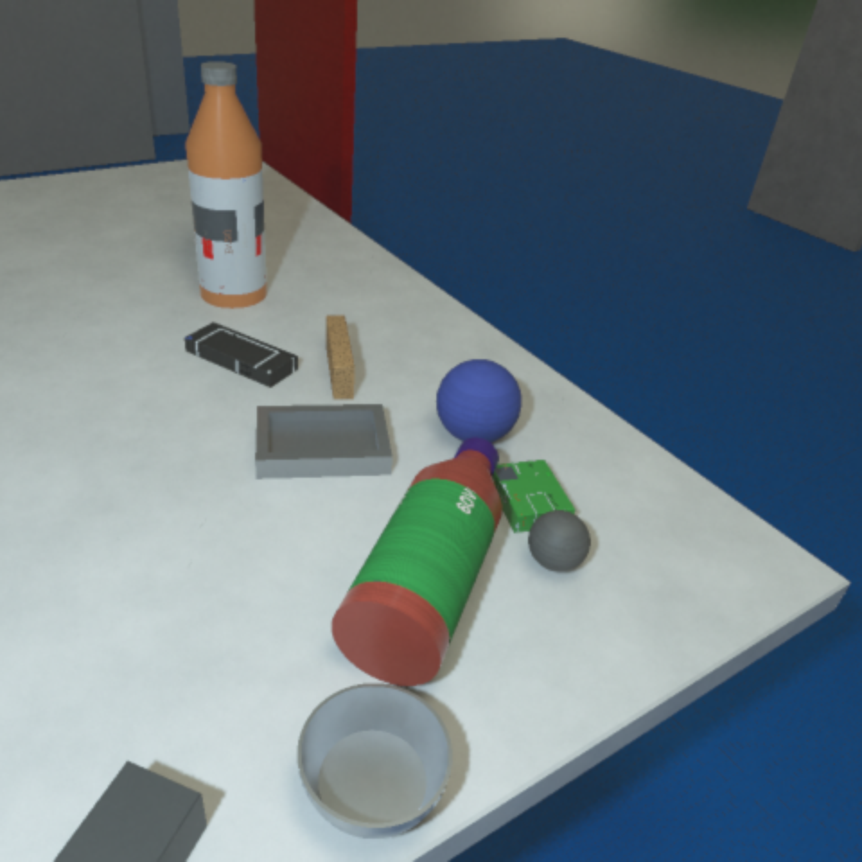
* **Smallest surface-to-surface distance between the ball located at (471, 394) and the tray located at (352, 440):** 41 mm
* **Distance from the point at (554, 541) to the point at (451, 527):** 78 mm
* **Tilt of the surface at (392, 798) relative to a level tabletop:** 0 degrees
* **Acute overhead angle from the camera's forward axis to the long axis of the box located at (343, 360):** 14 degrees
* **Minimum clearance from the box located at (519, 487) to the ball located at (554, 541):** 10 mm
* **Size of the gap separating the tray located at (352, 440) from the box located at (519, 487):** 72 mm
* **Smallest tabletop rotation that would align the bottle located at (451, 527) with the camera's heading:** 15 degrees
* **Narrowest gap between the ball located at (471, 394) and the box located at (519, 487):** 26 mm
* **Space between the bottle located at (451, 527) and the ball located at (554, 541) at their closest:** 20 mm
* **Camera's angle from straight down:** 54 degrees
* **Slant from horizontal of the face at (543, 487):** 0 degrees
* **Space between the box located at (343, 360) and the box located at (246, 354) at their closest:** 27 mm
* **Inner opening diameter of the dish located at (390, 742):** 69 mm
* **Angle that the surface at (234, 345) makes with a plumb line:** 89 degrees
